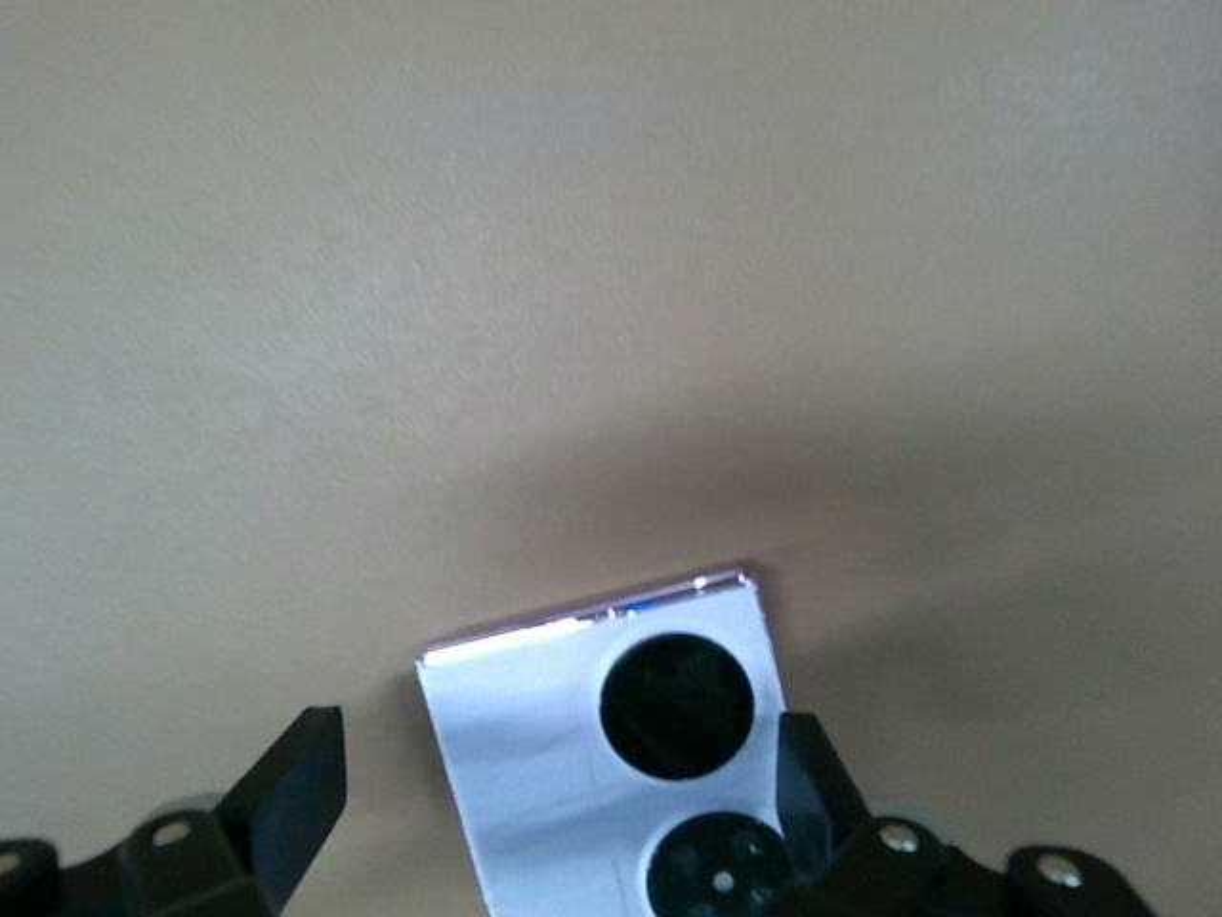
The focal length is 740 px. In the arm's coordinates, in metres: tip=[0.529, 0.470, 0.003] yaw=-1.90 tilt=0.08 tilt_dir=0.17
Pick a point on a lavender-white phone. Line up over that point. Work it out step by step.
Lavender-white phone: at (606, 738)
Going straight down, the gripper lands at: (567, 730)
Offset right in the image: about 0.009 m
Offset up in the image: about 0.000 m
Image right, in the arm's axes = (cos(yaw), sin(yaw)) = (cos(-1.90), sin(-1.90)) = (-0.323, -0.946)
Image up, in the arm's axes = (-sin(yaw), cos(yaw)) = (0.946, -0.323)
Move = offset right * image right + offset up * image up = 0.009 * (-0.323, -0.946) + 0.000 * (0.946, -0.323) = (-0.003, -0.009) m
Goal = tip + move = (0.529, 0.470) + (-0.003, -0.009) = (0.526, 0.461) m
Length of the move = sqrt((-0.003)^2 + (-0.009)^2) = 0.009 m
Lined up already (within 0.02 m)? 0.009 < 0.02, so yes
